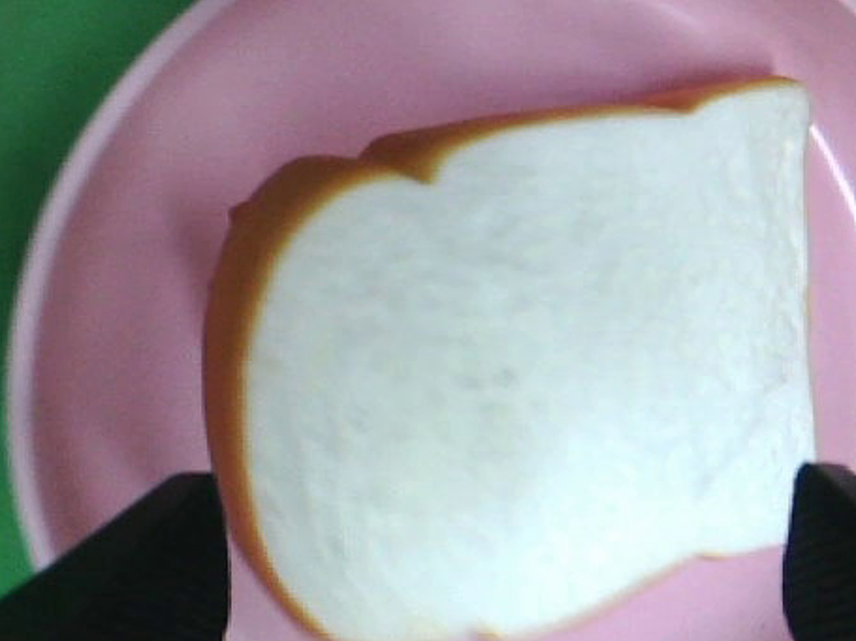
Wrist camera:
The gripper should point straight at the plate seen at [456, 0]. How far must it move in each in-plane direction in centimetres? Answer in a sentence.
Answer:
Aiming the tool tip at the plate seen at [456, 0] without moving forward requires 0.8 cm left and 6.1 cm up.
tcp to the plate seen at [456, 0] along the approach axis, how far
Report lengths in centimetres. Answer in a sentence.
Answer:
The gripper's remaining advance to be level with the plate seen at [456, 0] is 9.3 cm.
